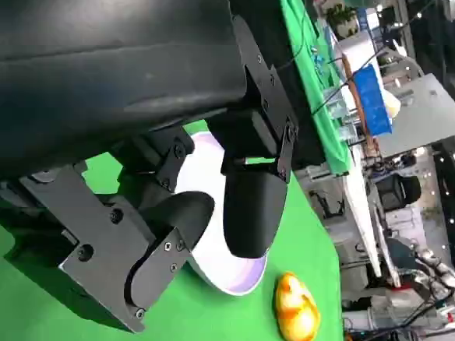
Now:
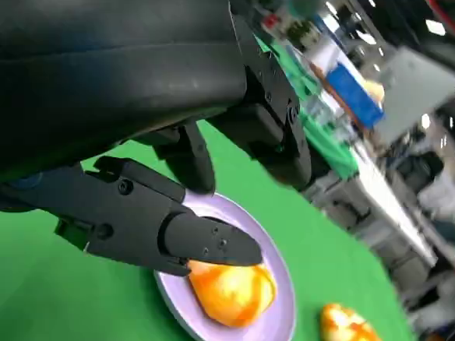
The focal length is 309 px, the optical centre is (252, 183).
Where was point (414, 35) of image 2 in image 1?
[444, 66]
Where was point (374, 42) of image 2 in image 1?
[405, 55]
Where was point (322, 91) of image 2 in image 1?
[345, 86]
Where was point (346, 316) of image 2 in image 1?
[300, 286]
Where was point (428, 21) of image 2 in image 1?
out of view
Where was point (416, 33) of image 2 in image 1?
[447, 65]
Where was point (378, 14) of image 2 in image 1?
[420, 29]
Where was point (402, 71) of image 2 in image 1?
[422, 95]
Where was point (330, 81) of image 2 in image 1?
[355, 79]
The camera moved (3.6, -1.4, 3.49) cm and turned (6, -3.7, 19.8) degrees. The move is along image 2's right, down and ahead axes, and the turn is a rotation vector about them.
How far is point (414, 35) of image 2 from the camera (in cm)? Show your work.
Match in image 1: (444, 66)
Lens distortion: small
With the camera's turn undone = (444, 66) rotated by (-6, 3.7, -19.8) degrees = (417, 37)
Disparity in x = 417 − 414 = 3 px, too small to triangulate
Depth ≈ 522.9 cm
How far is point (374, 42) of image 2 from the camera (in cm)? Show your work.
Match in image 1: (405, 55)
Lens distortion: small
With the camera's turn undone = (405, 55) rotated by (-6, 3.7, -19.8) degrees = (376, 42)
Disparity in x = 376 − 374 = 2 px, too small to triangulate
Depth ≈ 540.6 cm
